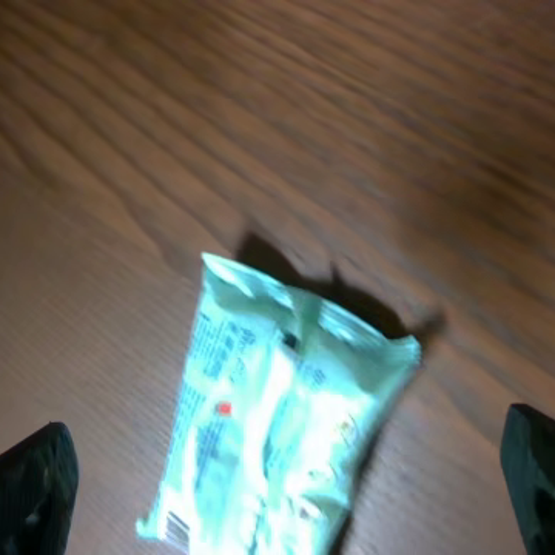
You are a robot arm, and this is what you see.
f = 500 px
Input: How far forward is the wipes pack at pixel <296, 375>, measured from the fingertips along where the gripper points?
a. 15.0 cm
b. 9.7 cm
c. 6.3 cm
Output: c
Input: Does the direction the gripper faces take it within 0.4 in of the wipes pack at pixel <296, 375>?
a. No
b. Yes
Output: a
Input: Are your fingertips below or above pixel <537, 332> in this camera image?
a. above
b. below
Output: b
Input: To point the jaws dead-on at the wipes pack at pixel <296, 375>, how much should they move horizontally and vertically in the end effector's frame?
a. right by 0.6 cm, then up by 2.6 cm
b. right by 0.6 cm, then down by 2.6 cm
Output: b
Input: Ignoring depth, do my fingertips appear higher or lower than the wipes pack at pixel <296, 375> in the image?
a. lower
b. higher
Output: a
